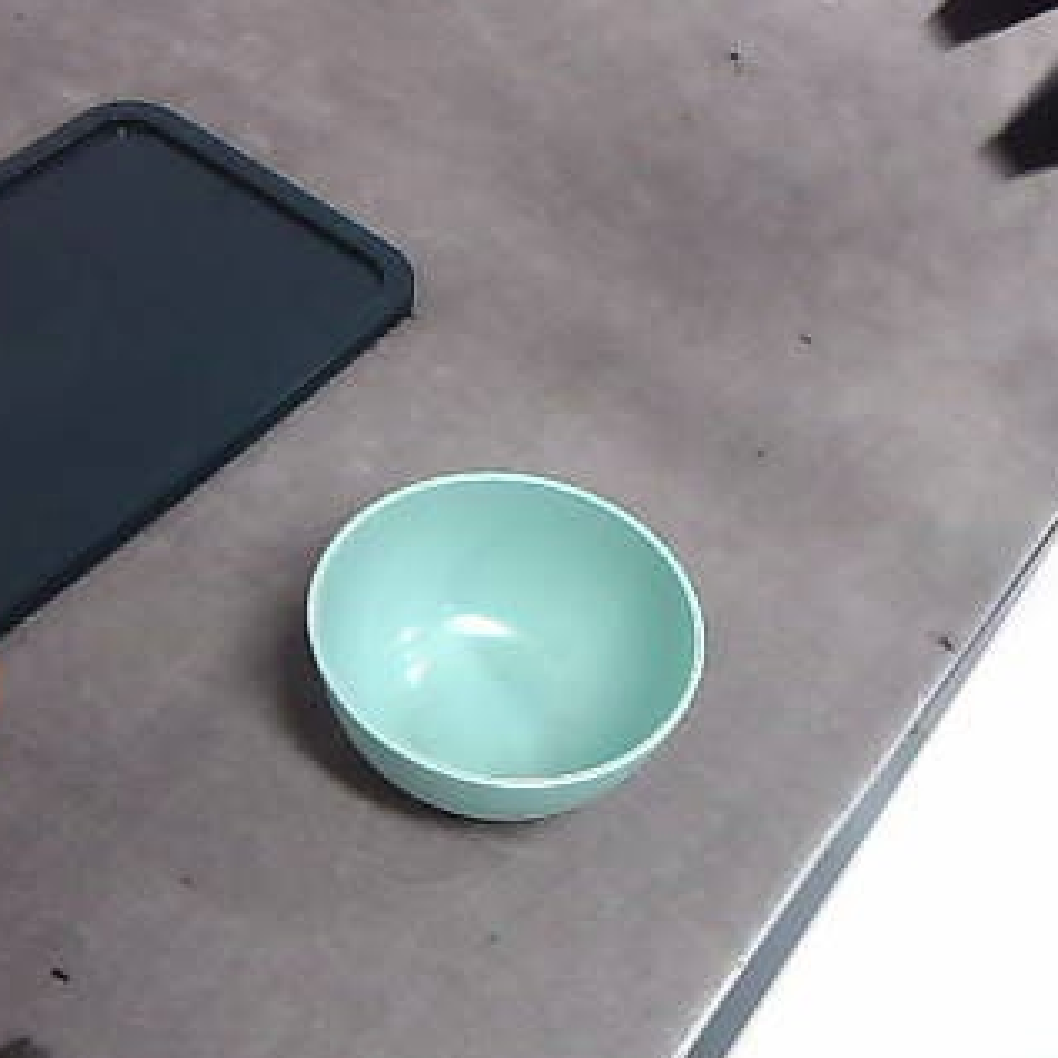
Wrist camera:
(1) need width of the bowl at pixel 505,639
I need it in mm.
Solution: Something like 122 mm.
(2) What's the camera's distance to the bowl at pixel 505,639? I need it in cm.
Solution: Approximately 51.4 cm.
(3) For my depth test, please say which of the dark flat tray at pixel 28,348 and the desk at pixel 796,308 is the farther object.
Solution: The desk sits farther back.
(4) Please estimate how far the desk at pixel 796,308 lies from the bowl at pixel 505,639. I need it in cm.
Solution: Best guess: 22.7 cm.
